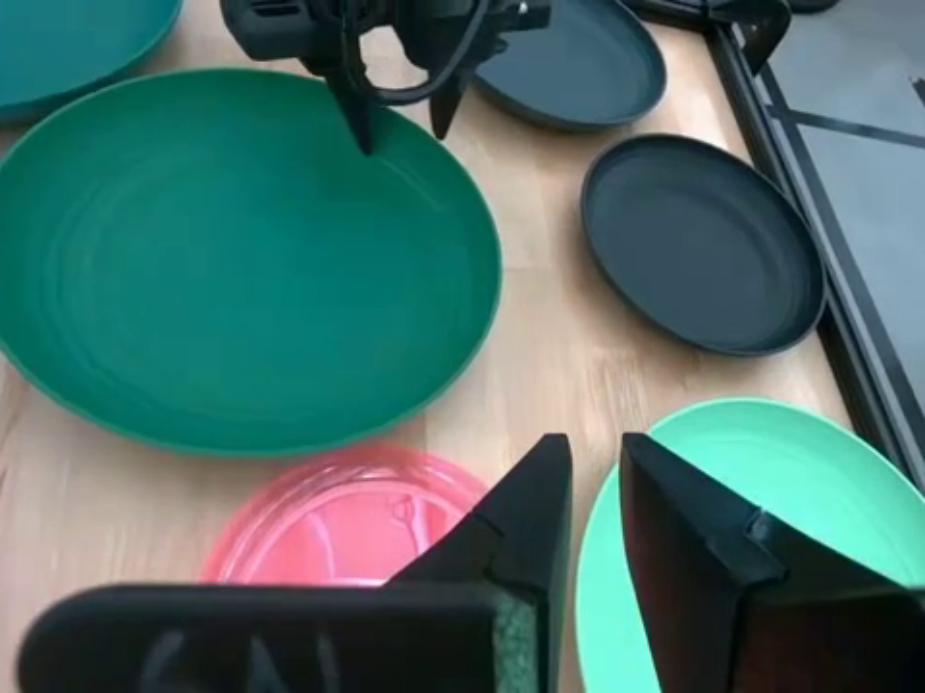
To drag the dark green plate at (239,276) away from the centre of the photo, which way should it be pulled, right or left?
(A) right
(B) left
B
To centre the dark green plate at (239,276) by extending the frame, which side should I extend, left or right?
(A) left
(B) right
A
